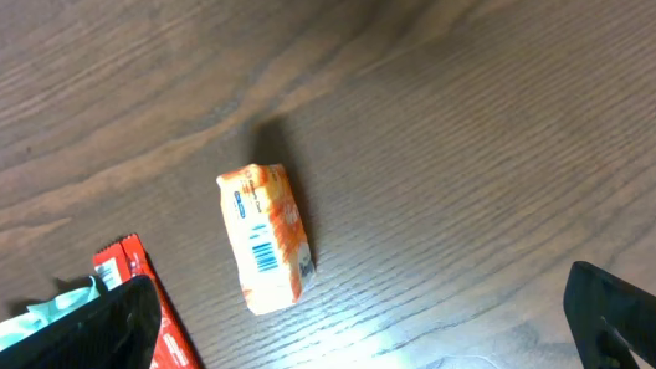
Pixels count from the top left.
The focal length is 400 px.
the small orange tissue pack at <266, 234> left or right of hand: Left
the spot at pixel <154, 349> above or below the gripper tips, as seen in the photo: Below
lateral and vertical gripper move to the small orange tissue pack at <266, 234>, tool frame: Left by 4.4 cm / down by 4.9 cm
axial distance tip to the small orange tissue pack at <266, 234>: 9.7 cm
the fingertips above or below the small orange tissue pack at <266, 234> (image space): Below
